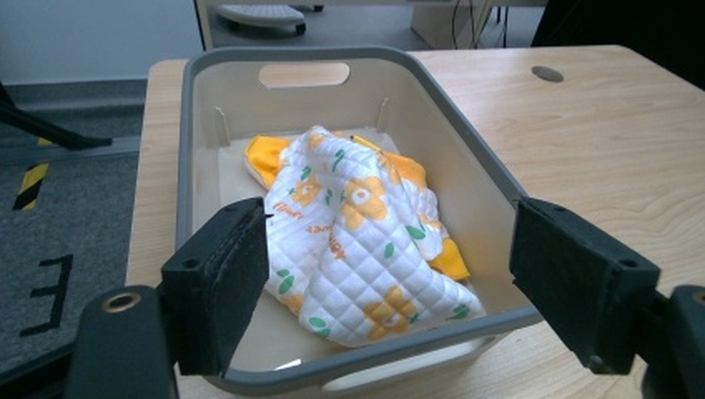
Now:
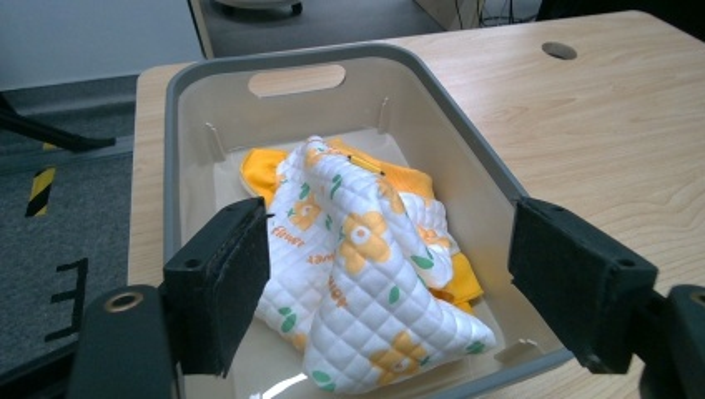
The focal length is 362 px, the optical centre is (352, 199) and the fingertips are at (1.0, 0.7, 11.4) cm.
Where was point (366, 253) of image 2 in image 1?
[365, 212]
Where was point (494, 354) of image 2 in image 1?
[478, 317]
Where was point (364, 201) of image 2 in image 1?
[365, 169]
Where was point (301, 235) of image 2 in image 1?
[301, 210]
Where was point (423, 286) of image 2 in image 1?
[415, 248]
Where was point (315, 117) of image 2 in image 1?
[318, 112]
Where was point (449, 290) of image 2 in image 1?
[439, 265]
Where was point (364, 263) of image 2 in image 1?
[363, 220]
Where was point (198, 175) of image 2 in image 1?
[206, 157]
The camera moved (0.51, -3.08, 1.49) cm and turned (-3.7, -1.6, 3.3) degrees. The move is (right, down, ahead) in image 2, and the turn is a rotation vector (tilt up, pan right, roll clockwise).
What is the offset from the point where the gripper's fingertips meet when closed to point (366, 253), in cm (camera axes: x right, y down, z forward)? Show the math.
In image 1: (365, 212)
Lens distortion: small
Corrected for the turn = (365, 212) rotated by (3.7, 1.6, -3.3) degrees = (375, 188)
Disparity in y = 188 − 253 = -65 px
Pixels from centre = 188 − 199 = -11 px
Depth = (focal length × move down − pixels from centre × move ahead) / disparity = (362 × (-3.08) − (-11) × 1.49) / (-65) = (-1114.96 − (-16.39)) / (-65) = -1098.57 / (-65) = 16.9 cm
Right of the camera = (x − centre x) × depth / focal length = (366 − 352) × 16.9 / 362 = 0.7 cm
Down from the camera = (y − centre y) × depth / focal length = (253 − 199) × 16.9 / 362 = 2.5 cm
From the fingertips = (right, down, depth) − fingertips = (0.7, 2.5, 16.9) − (1.0, 0.7, 11.4) = (-0.3, 1.8, 5.5) cm
Is that point where the fingertips would close? no
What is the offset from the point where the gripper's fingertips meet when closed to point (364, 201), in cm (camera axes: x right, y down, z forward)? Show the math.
In image 1: (365, 169)
Lens distortion: small
Corrected for the turn = (365, 169) rotated by (3.7, 1.6, -3.3) degrees = (373, 144)
Disparity in y = 144 − 201 = -57 px
Pixels from centre = 144 − 199 = -55 px
Depth = (focal length × move down − pixels from centre × move ahead) / disparity = (362 × (-3.08) − (-55) × 1.49) / (-57) = (-1114.96 − (-81.95)) / (-57) = -1033.01 / (-57) = 18.1 cm
Right of the camera = (x − centre x) × depth / focal length = (364 − 352) × 18.1 / 362 = 0.6 cm
Down from the camera = (y − centre y) × depth / focal length = (201 − 199) × 18.1 / 362 = 0.1 cm
From the fingertips = (right, down, depth) − fingertips = (0.6, 0.1, 18.1) − (1.0, 0.7, 11.4) = (-0.4, -0.6, 6.7) cm
Is that point where the fingertips would close? no
